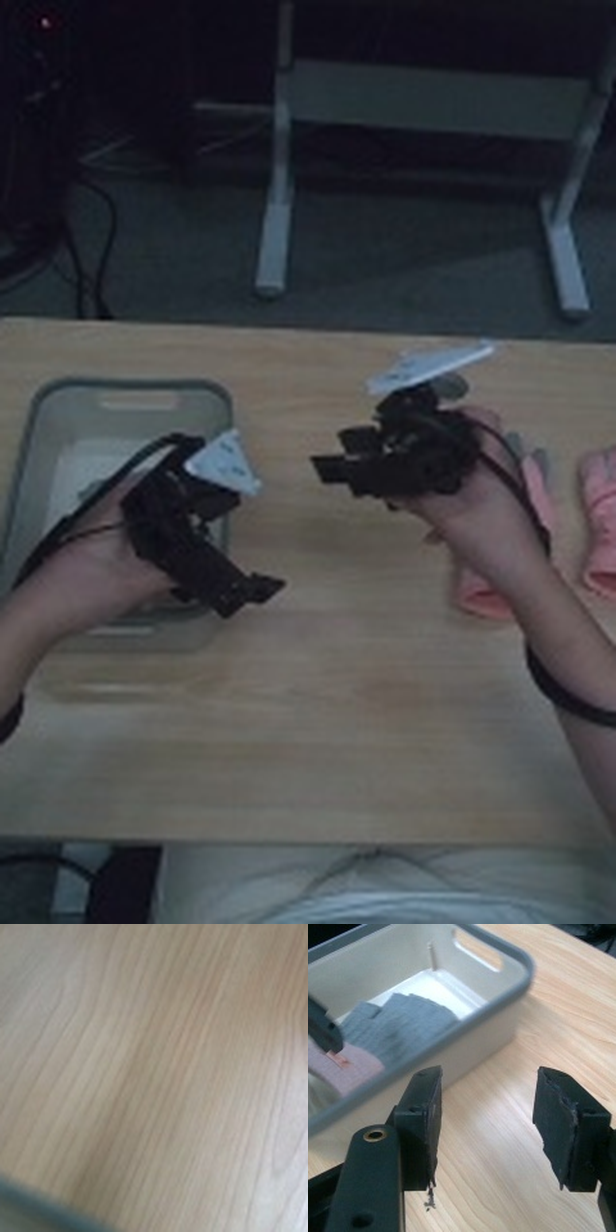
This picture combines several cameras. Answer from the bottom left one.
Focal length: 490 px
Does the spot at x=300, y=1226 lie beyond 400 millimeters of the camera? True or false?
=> false
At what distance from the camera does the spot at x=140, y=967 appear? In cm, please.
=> 26 centimeters
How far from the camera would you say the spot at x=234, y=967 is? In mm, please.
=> 266 millimeters
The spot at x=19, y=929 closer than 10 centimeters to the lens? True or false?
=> false
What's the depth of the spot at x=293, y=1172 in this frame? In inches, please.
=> 9 inches
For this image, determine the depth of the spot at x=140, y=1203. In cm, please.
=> 22 centimeters
